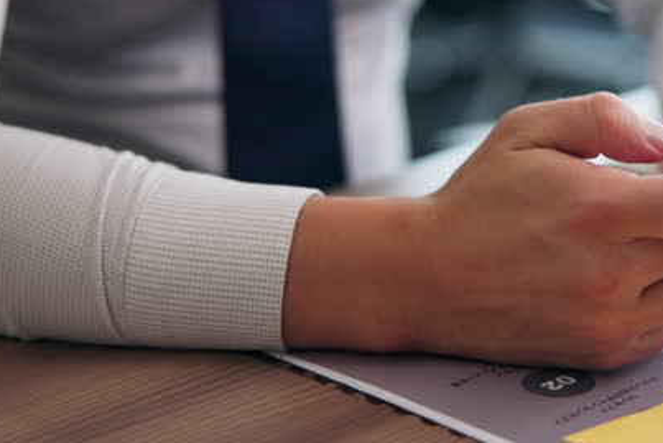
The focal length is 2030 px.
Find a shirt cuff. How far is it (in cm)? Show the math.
Location: (206, 264)
Opposite edges: (122, 336), (310, 188)
Size in pixels = √((310 − 122)² + (336 − 188)²) = 239 px
Actual size ≈ 10.4 cm
Distance from the camera = focal length × actual size / size in pixels = 2030 × 10.4 / 239 = 88.3 cm
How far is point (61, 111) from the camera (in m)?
1.320
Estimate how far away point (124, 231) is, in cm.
89.4
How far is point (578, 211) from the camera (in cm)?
84.2
